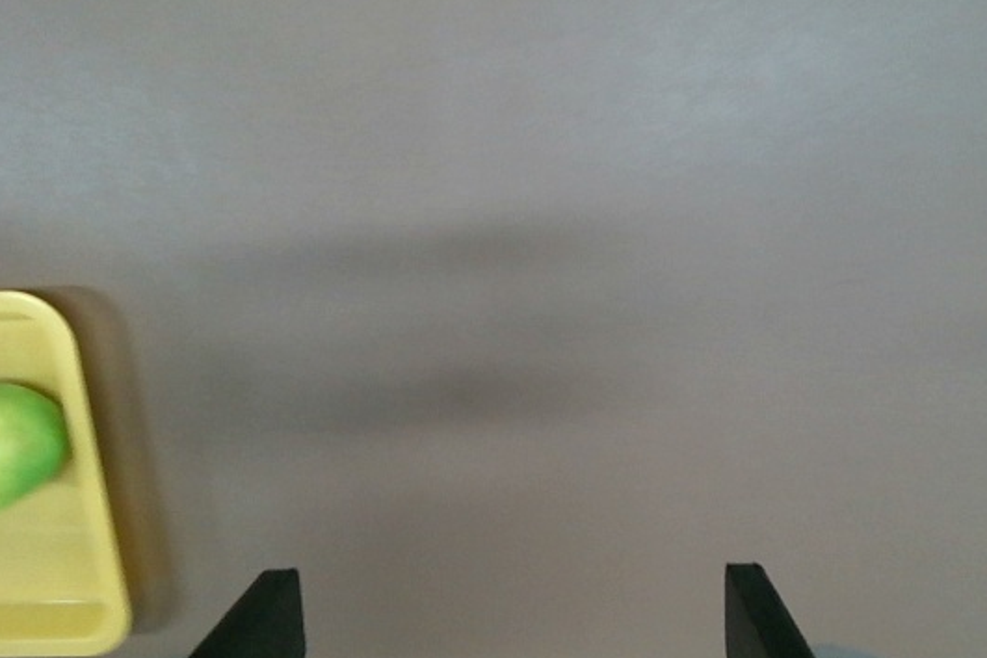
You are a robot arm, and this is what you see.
(1) Estimate the left/right move needed to align the gripper with the apple. Reply in plain English.
Solution: Around 330 millimetres left.
(2) Please estimate how far the apple lies ahead of the gripper tips along its pointing axis. Reply in plain English.
Solution: The apple: 274 millimetres.
